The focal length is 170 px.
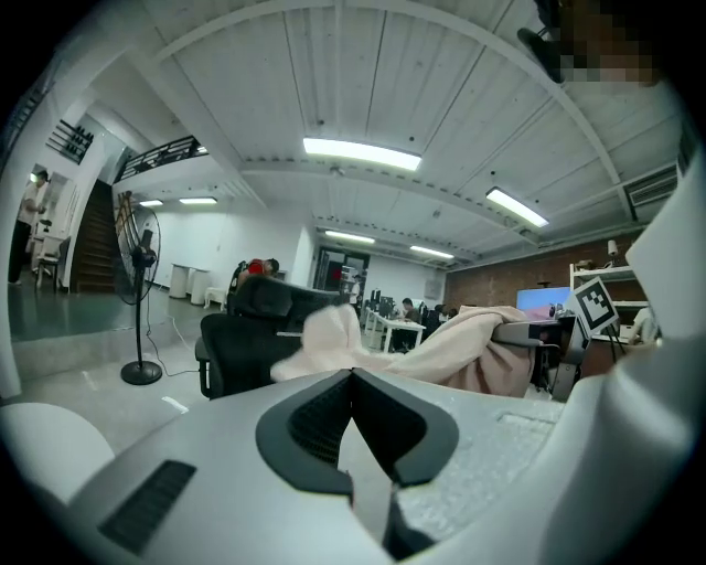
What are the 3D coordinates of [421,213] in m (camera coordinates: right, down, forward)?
(1.403, -1.404, 3.092)

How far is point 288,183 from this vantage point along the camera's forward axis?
272.6cm

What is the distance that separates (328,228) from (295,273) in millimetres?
1592

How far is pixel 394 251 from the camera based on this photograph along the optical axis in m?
4.704

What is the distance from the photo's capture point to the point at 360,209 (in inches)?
134.04

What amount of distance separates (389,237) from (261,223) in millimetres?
3126

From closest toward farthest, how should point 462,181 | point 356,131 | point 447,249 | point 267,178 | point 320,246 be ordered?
point 356,131, point 462,181, point 267,178, point 447,249, point 320,246

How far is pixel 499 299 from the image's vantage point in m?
3.441

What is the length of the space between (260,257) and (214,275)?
1.238 meters

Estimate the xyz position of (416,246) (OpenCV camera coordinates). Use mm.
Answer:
(1681, -952, 4179)

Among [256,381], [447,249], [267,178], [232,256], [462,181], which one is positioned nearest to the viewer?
[256,381]

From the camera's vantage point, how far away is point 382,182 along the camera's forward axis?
219.7 cm

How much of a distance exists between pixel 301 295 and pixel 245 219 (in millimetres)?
3863

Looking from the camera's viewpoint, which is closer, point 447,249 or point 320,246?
point 447,249

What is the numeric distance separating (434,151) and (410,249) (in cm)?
308.0

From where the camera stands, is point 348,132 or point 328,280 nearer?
point 348,132

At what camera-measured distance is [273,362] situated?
21.77 inches

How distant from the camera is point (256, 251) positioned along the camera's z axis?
3.211m

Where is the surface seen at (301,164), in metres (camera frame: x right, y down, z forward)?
(-0.767, -1.776, 2.147)

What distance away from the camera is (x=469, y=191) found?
2.072m

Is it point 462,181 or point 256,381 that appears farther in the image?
point 462,181

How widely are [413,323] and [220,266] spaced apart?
13.511ft

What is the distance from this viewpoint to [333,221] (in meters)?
4.181
